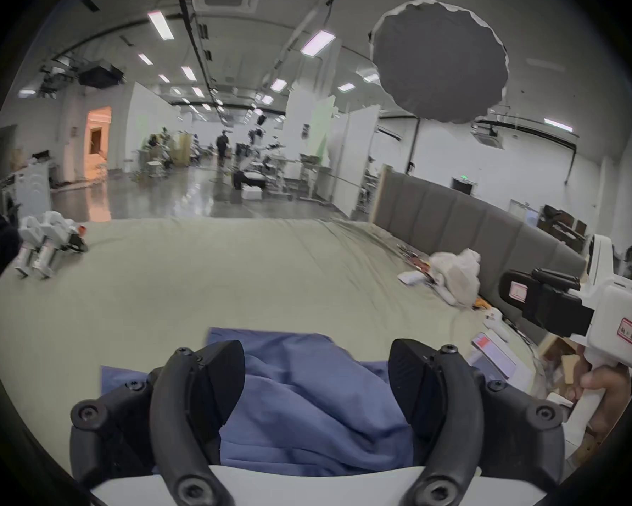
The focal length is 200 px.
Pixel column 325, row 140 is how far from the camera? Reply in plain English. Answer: Approximately 133.7 in.
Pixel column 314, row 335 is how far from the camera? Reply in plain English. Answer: Approximately 13.6 in.
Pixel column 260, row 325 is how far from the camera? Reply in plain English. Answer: Approximately 14.5 in.
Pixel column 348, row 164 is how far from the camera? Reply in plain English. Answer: Approximately 117.7 in.
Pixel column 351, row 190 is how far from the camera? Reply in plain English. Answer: Approximately 115.0 in.
